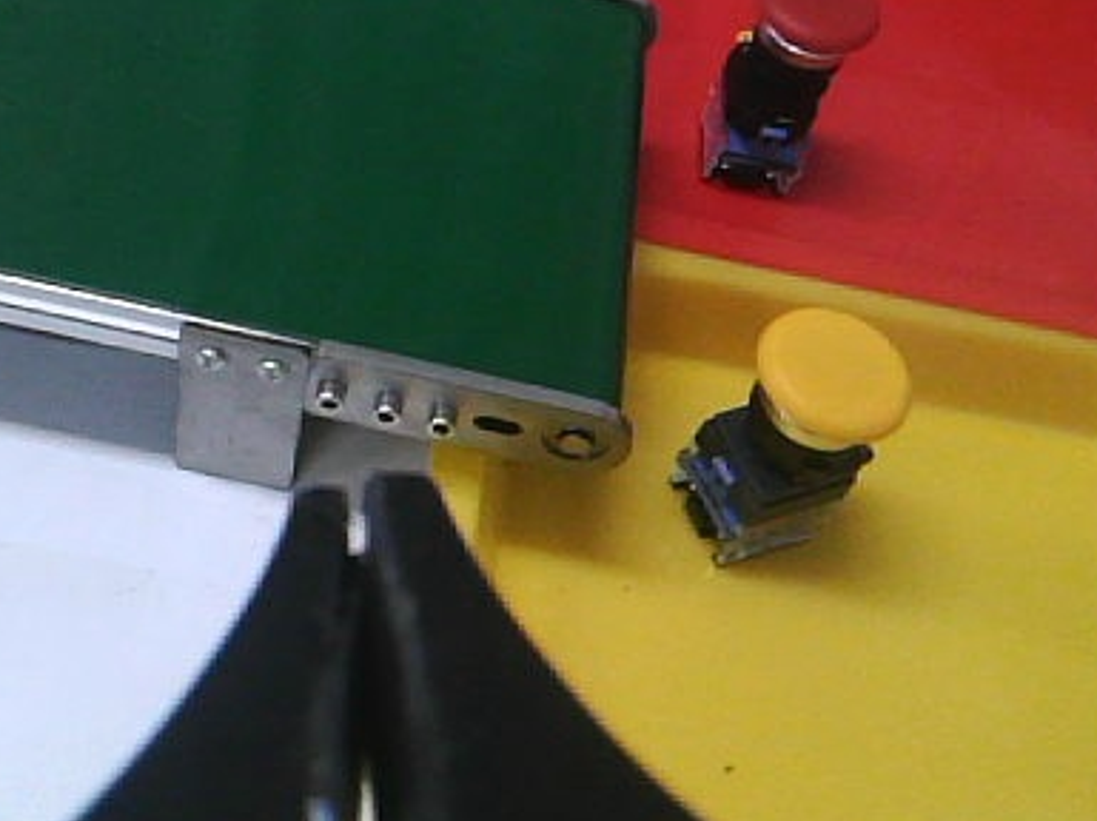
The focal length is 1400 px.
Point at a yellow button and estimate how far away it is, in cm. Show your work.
Position in the image: (830, 372)
Endpoints: (816, 308), (850, 444)
Size in pixels = sqrt((850 - 816)^2 + (444 - 308)^2) = 140 px
True size: about 3.6 cm
Distance = focal length * true size / size in pixels = 1400 * 3.6 / 140 = 36.0 cm
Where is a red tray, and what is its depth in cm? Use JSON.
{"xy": [1044, 149], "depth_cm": 51.1}
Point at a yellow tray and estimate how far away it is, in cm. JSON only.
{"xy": [981, 705], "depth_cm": 37.4}
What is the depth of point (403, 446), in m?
0.406
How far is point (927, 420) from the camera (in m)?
0.431
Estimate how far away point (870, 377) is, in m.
0.345
